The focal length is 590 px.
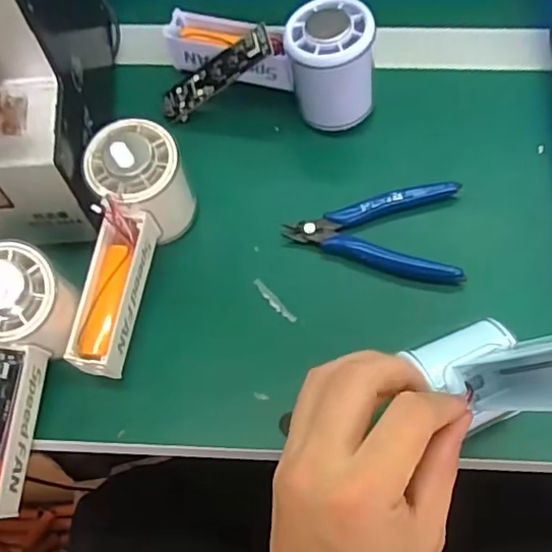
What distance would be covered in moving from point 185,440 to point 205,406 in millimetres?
27

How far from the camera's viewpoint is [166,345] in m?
0.390

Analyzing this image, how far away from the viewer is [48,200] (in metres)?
0.387

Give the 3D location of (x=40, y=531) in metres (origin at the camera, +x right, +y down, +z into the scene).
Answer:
(-0.411, 0.447, 0.981)

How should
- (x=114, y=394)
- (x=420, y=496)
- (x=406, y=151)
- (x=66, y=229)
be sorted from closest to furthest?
(x=420, y=496) < (x=114, y=394) < (x=66, y=229) < (x=406, y=151)

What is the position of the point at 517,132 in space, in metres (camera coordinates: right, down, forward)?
(0.174, -0.096, 0.450)

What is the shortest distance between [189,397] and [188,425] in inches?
0.73

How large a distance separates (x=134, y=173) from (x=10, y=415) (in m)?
0.157

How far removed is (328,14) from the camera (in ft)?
1.402

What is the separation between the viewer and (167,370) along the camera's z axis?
0.388 m

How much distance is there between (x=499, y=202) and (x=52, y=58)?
290mm

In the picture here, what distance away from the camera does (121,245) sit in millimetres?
378

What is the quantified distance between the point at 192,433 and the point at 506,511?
0.248 m

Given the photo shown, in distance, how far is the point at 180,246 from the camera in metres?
0.413

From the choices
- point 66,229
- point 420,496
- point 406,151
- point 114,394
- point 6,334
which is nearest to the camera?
point 420,496

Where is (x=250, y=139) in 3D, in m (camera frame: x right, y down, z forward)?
(-0.016, -0.090, 0.463)

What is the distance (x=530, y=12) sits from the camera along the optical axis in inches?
23.26

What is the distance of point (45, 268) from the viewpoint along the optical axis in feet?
1.139

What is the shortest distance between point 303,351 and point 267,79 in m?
0.190

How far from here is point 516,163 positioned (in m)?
0.438

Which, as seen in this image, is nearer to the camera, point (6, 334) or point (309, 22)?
point (6, 334)

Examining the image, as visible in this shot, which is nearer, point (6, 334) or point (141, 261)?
point (6, 334)
